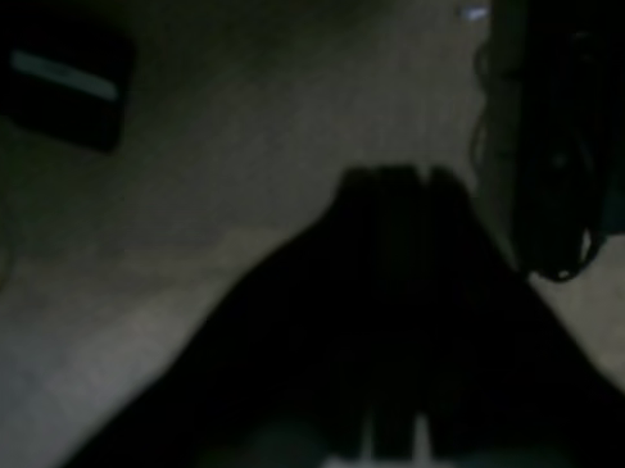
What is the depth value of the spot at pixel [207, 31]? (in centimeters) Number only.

62.1

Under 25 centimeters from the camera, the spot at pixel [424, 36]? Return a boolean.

False

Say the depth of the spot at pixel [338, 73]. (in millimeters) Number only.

620

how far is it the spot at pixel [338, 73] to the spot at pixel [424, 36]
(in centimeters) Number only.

8.2

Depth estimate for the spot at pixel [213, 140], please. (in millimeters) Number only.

676

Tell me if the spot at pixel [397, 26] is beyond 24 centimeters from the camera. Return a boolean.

True

